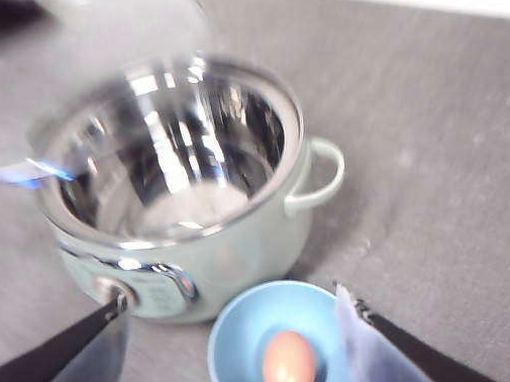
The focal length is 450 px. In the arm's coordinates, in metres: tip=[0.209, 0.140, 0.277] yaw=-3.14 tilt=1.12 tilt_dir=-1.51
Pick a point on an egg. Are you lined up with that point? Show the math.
Egg: pixel (290, 367)
Spot straight below the gripper: below the image
Offset right in the image ≈ 0.018 m
Offset up in the image ≈ 0.084 m
Image right, in the arm's axes = (cos(yaw), sin(yaw)) = (cos(-3.14), sin(-3.14)) = (-1.000, -0.002)
Image up, in the arm's axes = (-sin(yaw), cos(yaw)) = (0.002, -1.000)
Move = offset right · image right + offset up · image up = 0.018 · (-1.000, -0.002) + 0.084 · (0.002, -1.000) = (-0.018, -0.084) m
New position = tip + move = (0.209, 0.140) + (-0.018, -0.084) = (0.191, 0.056) m
Distance to move = √((-0.018)² + (-0.084)²) = 0.086 m
Lined up (within 0.02 m)? 0.086 ≥ 0.02, so no
